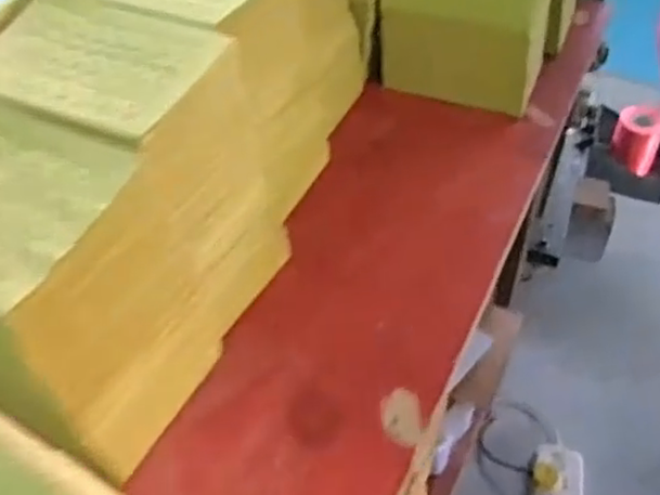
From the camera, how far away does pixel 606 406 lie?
1.65 metres

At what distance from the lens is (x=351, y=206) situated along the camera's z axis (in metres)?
0.69

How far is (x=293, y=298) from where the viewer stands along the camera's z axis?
0.62 metres

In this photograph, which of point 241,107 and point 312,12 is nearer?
point 241,107

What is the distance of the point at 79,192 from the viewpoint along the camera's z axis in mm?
428

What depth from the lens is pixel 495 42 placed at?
72.6cm

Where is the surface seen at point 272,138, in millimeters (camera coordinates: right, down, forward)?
(-48, -92, 615)

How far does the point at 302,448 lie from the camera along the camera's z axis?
0.54 metres

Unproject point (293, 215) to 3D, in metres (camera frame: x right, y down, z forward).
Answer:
(-0.033, -0.030, 0.679)

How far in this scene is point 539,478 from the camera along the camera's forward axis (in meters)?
1.39

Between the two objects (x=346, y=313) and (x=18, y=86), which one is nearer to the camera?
(x=18, y=86)

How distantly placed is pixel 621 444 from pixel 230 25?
1.31m

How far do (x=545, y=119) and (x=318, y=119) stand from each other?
0.26 meters

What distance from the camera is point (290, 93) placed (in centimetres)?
63.9

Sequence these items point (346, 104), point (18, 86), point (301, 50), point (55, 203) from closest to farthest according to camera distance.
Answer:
point (55, 203) < point (18, 86) < point (301, 50) < point (346, 104)

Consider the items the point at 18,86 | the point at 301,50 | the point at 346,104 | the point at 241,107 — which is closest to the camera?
the point at 18,86

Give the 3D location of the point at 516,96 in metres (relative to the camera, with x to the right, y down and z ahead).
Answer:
(0.198, -0.160, 0.754)

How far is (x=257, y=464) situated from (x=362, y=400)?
89mm

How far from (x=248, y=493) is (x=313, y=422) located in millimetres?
66

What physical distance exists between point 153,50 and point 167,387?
9.21 inches

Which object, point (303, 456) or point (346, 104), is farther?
point (346, 104)

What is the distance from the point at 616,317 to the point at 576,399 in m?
0.21

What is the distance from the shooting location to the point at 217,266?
55.3 cm
